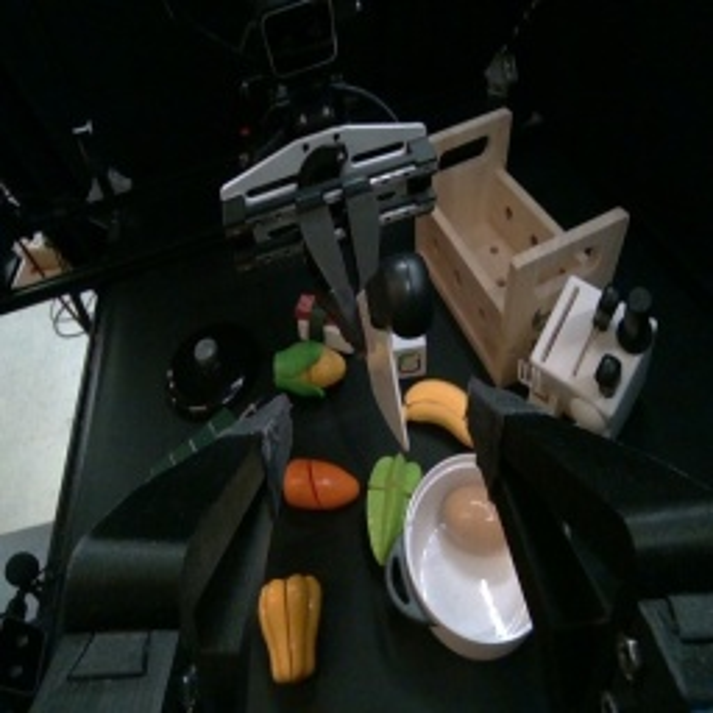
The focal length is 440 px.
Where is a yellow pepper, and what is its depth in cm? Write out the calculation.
Position in the image: (288, 611)
Edges: (263, 628), (316, 628)
Apparent size = 316 - 263 = 53 px
Real size ~ 4.4 cm
Depth = focal length * real size / apparent size = 440 * 4.4 / 53 = 36.5 cm
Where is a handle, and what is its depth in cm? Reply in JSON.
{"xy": [399, 589], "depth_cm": 36.6}
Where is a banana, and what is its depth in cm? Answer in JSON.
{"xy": [435, 402], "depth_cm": 46.3}
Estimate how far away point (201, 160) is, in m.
0.79
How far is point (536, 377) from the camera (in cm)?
37.0
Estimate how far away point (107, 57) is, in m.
0.67
